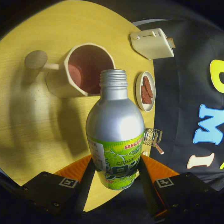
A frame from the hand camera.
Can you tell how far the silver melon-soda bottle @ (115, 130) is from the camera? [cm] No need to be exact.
8 cm.
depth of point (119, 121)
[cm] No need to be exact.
It's roughly 8 cm from the lens.
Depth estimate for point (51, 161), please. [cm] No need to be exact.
19 cm.
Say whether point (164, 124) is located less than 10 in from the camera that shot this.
no
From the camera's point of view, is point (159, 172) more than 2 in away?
yes
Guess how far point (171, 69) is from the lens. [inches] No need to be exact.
It's roughly 23 in from the lens.
